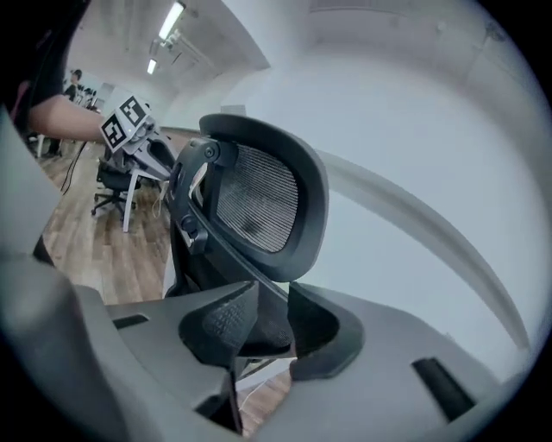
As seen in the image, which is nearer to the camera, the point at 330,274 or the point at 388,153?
the point at 388,153

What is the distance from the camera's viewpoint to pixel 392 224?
2.195 ft

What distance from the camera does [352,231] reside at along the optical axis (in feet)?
2.550

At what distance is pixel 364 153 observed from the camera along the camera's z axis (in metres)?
0.633

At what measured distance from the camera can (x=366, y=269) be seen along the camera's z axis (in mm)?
714

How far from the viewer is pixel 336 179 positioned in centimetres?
84.4

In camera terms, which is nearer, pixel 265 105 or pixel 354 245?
pixel 354 245

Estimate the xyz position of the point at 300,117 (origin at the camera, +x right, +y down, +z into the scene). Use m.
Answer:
(0.176, -0.752, 0.816)

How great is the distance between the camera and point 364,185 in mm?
762

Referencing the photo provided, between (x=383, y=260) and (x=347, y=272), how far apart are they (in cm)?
24.9

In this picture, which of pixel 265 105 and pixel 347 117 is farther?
pixel 265 105

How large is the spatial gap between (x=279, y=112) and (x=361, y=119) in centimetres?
62.9

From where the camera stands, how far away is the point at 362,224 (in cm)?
75.4

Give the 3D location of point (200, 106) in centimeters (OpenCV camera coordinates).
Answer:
(-135.3, -200.0, 168.2)

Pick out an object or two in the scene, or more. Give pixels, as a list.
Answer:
- headrest (260, 198)

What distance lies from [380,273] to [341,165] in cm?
74.6

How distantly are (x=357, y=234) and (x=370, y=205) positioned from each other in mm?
206

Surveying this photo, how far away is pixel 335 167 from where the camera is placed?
2.748ft
